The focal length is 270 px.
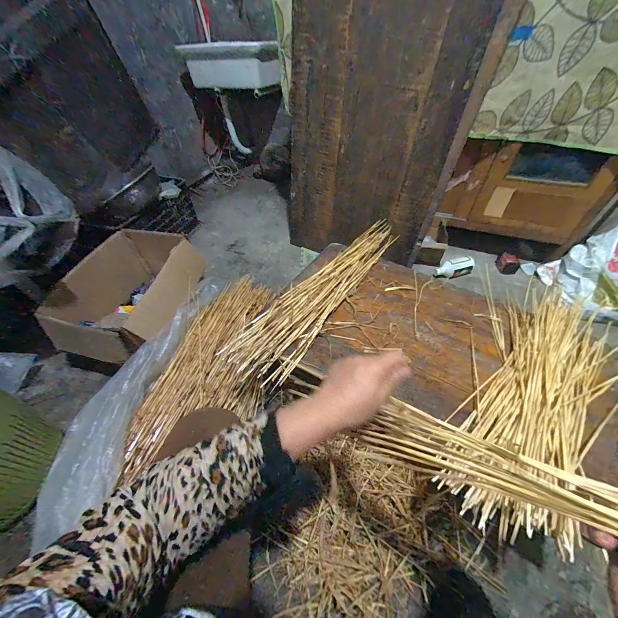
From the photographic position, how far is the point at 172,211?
4.649 ft

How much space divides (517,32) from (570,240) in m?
0.795

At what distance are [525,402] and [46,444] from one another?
1.192 metres

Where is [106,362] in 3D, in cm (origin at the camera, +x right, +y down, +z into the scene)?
(-70.3, 18.4, 93.5)

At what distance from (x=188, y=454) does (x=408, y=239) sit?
3.472 feet

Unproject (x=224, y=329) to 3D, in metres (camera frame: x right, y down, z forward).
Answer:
(-0.293, 0.072, 0.939)

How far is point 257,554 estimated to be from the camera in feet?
2.057

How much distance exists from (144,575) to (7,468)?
2.275ft

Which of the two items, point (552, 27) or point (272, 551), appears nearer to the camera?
point (272, 551)

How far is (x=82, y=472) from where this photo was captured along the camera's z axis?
57.8 cm

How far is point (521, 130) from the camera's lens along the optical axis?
0.937 metres

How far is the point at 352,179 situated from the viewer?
1129 mm

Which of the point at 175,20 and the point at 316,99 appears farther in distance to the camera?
the point at 175,20

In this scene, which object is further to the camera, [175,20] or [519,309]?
[175,20]

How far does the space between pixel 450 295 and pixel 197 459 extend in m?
0.766

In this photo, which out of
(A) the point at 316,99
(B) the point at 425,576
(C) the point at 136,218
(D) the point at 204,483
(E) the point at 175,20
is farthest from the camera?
(E) the point at 175,20

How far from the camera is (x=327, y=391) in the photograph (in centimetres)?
31.6

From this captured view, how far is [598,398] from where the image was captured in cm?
57.2

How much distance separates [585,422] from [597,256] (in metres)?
0.879

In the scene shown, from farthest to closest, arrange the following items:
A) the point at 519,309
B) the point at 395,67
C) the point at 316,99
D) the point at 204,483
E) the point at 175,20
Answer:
the point at 175,20 > the point at 316,99 > the point at 395,67 > the point at 519,309 > the point at 204,483

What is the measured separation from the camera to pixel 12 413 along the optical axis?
2.167 feet

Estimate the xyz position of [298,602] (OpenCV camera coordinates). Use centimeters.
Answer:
(-2.3, 63.9, 58.7)

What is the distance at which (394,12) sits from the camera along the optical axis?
774 mm
